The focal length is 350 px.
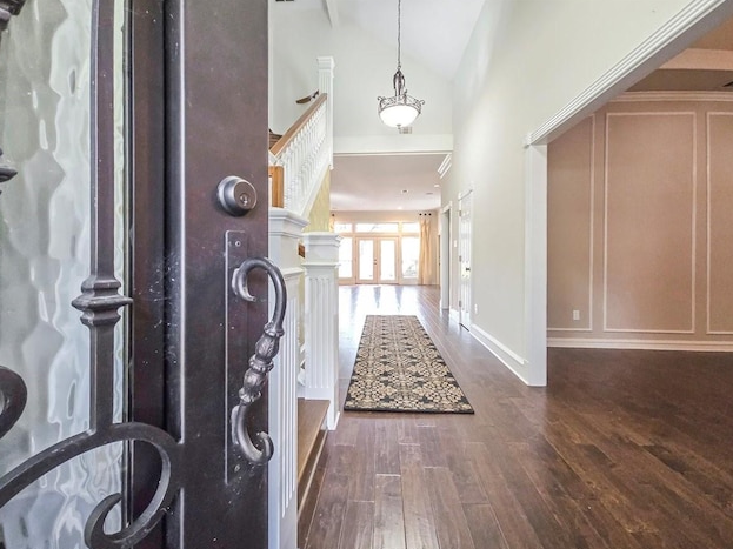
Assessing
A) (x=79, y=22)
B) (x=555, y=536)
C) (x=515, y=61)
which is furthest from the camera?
(x=515, y=61)

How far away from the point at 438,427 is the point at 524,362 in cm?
125

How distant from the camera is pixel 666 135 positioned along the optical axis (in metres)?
4.10

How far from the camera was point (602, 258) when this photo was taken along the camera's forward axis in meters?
4.21

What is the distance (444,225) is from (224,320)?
7.73 m

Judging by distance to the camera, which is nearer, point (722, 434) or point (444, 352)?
point (722, 434)

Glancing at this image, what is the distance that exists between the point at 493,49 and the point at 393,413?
163 inches

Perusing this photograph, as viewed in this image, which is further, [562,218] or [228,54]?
[562,218]

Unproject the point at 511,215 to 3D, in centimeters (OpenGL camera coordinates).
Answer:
(143, 58, -341)

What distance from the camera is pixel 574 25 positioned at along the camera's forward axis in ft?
7.95

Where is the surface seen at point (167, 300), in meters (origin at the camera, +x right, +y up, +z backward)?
(-0.21, -0.03, -0.37)

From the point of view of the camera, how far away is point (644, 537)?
1372 millimetres

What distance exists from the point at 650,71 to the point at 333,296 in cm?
221

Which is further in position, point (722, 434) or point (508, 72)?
point (508, 72)

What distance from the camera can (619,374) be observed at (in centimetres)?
328

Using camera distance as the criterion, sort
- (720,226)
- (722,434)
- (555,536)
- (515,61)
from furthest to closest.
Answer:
(720,226) > (515,61) > (722,434) > (555,536)

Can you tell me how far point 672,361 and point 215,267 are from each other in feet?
16.0

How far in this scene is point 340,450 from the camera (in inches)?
77.6

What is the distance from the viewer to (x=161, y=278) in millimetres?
372

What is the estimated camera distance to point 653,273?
416cm

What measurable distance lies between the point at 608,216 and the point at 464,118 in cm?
252

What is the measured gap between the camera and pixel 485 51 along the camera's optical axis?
4308 millimetres

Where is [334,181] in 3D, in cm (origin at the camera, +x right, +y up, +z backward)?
(-77, 226, -842)
